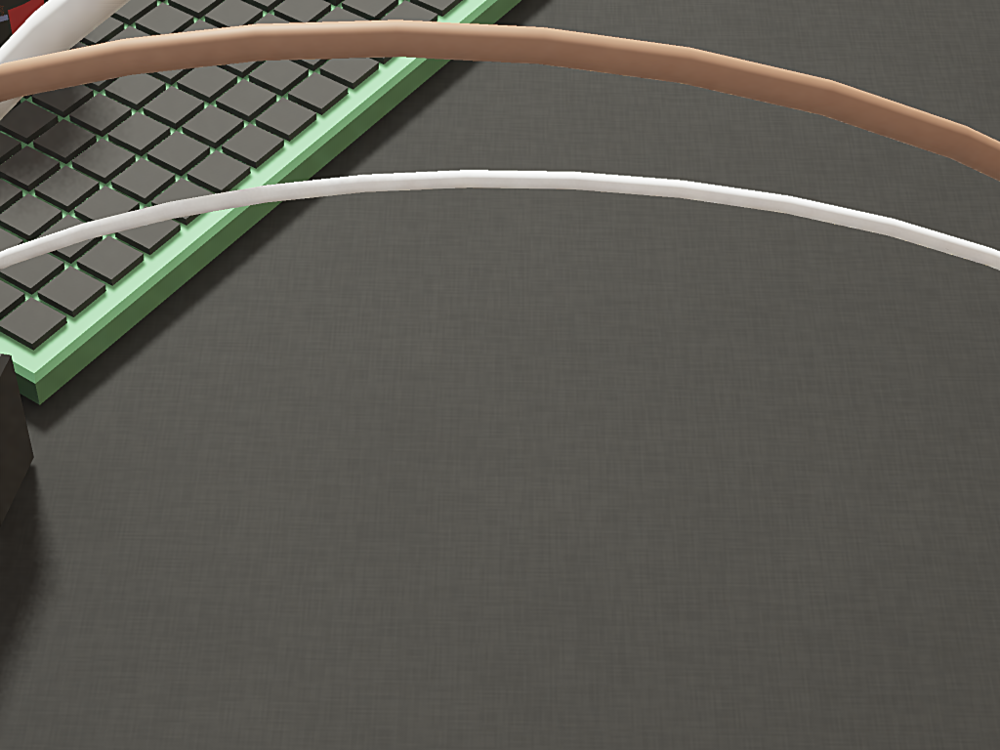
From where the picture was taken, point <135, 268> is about 0.702 m away.
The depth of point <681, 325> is 0.706 m.
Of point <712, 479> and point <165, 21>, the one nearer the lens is point <712, 479>.
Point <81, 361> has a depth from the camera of 0.682 m.
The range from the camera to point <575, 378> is 0.687 m.
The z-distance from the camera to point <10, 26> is 0.784 m.
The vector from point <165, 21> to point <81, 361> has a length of 0.175 m.
